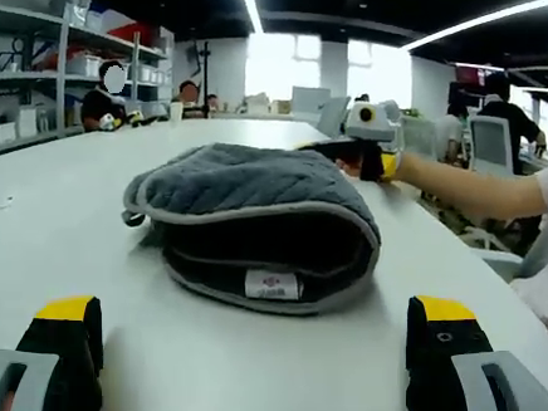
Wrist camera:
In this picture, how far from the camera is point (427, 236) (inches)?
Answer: 9.9 inches, roughly.
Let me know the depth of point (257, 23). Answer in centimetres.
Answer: Close to 406.3 centimetres.
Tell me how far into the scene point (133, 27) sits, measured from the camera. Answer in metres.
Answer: It's 3.425 metres away.
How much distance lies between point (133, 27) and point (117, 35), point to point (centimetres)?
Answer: About 48.6 centimetres.
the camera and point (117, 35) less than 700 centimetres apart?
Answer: Yes.
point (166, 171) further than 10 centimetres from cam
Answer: Yes.
